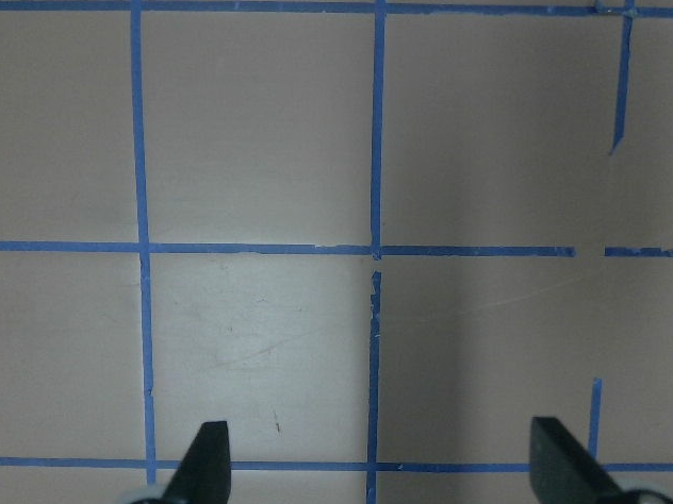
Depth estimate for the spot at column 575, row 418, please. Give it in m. 0.529 m
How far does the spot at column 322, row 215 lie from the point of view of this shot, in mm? 504 mm
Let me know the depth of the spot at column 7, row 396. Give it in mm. 528 mm
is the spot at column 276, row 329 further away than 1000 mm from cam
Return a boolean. false
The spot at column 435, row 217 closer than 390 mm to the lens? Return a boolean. false
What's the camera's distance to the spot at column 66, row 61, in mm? 486 mm
